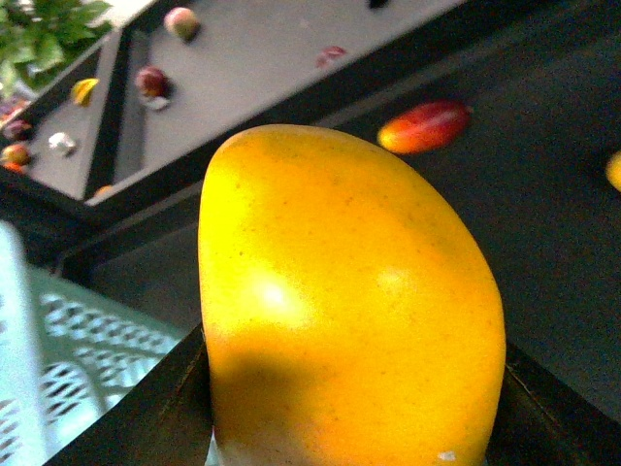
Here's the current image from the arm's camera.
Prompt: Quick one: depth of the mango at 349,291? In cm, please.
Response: It's about 6.3 cm away.

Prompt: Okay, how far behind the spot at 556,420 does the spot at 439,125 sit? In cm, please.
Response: Around 45.3 cm, I think.

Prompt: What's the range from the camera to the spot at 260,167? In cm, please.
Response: Somewhere near 7.5 cm.

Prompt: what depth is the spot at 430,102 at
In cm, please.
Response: I'd estimate 53.6 cm.

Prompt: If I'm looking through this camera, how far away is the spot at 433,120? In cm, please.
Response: It's about 51.9 cm away.

